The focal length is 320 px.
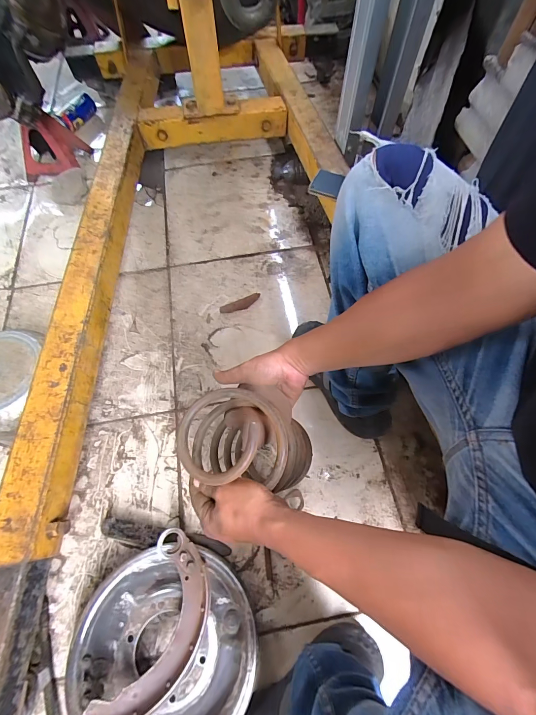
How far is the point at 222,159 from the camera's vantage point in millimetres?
1007

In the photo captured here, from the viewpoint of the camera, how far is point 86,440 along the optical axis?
2.123 feet

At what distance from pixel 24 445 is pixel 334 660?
53.5 centimetres

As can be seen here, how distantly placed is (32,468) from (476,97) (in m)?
1.071

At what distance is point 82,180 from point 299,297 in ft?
2.368

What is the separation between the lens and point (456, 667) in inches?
7.85

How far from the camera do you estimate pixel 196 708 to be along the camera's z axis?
460 millimetres

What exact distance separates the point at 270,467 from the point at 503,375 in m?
0.433

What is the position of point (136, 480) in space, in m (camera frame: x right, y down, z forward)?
(-0.257, 0.239, 0.618)

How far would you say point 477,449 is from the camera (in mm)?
323

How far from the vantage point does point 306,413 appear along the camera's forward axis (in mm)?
684

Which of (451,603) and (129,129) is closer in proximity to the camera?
(451,603)

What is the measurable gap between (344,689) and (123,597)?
343 mm

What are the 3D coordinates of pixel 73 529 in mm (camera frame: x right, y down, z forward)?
(-356, 313, 579)

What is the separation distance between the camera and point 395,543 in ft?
0.851

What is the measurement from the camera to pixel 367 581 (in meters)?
0.242

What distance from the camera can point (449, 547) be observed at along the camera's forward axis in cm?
24.7

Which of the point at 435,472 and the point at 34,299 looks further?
the point at 34,299

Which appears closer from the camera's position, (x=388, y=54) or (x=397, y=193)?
(x=397, y=193)

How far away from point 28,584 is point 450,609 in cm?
51.1

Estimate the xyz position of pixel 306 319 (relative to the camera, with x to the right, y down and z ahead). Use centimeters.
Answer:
(9.4, -9.4, 78.0)

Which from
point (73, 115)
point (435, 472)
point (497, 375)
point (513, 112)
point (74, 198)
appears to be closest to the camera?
point (497, 375)

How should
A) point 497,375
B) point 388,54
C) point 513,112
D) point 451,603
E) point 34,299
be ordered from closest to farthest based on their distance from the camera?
point 451,603 → point 497,375 → point 513,112 → point 388,54 → point 34,299
